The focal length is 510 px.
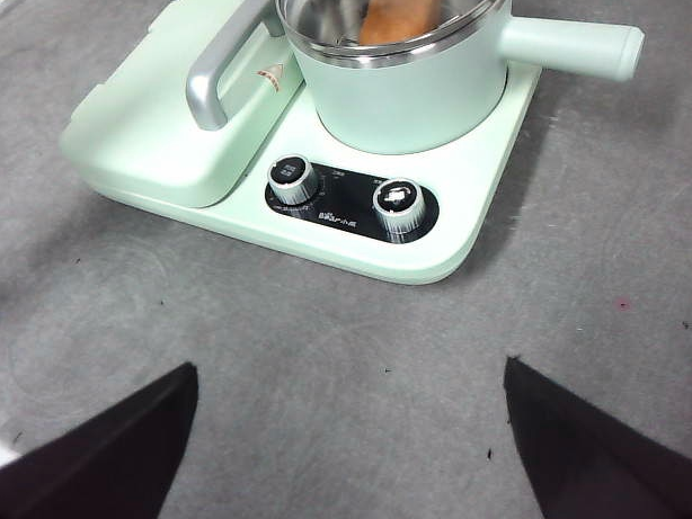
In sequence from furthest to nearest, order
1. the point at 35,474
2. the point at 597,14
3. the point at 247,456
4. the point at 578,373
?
the point at 597,14, the point at 247,456, the point at 578,373, the point at 35,474

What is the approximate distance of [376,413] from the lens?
33.6 centimetres

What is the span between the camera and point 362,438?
1.085 feet

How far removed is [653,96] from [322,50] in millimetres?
283

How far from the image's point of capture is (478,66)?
0.329m

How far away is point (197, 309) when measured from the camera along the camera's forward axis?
41.2 cm

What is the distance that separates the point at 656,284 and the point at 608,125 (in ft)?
0.480

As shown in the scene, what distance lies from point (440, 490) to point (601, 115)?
1.052 ft

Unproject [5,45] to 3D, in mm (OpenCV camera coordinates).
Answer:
(-483, -304, 721)

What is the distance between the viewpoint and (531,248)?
1.222 feet

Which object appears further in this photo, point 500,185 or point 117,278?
point 117,278

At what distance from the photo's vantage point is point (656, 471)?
0.074 m

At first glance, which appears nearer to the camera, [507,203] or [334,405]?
[334,405]

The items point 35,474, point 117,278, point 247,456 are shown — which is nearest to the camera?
point 35,474

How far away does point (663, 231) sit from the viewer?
35.5 cm

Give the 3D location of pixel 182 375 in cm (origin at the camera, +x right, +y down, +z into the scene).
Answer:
(-3.6, 2.6, 11.4)

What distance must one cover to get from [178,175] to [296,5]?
14.8cm

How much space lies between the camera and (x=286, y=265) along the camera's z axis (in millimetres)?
415

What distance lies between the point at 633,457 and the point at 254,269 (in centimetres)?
36.3

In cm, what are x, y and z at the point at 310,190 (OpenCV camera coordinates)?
(-2.6, -5.0, 36.7)

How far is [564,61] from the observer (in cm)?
31.4

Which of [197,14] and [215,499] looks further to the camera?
[197,14]

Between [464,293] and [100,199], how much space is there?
36.6 centimetres
